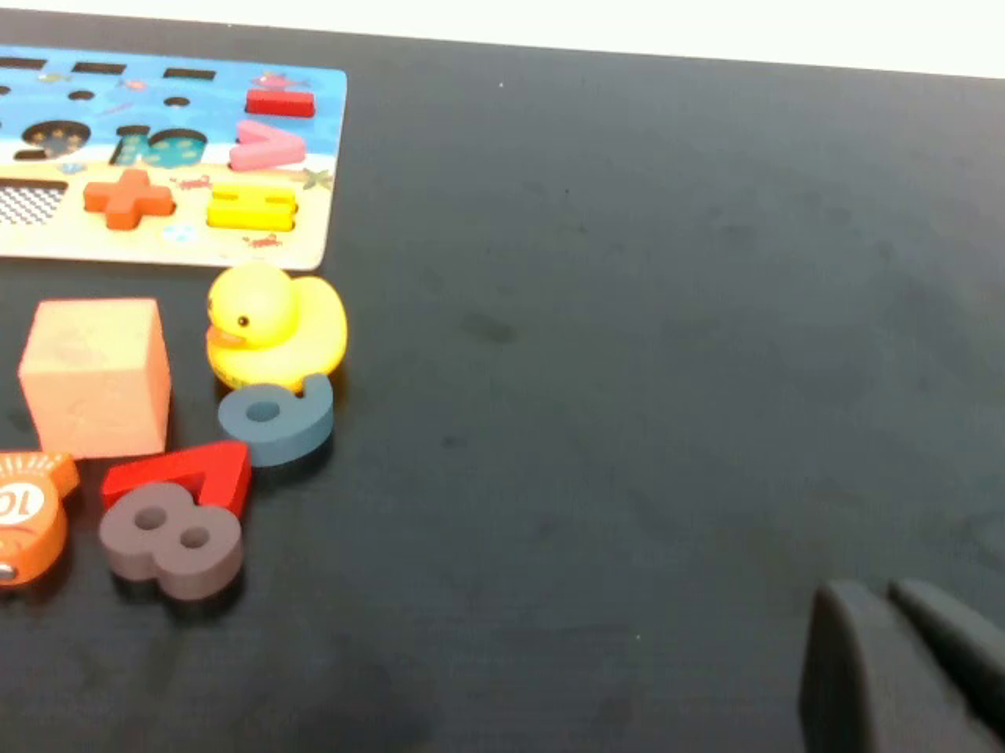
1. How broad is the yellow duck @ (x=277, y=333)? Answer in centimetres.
About 4.3 centimetres.
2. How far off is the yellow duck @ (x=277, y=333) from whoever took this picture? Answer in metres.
About 0.293 metres.
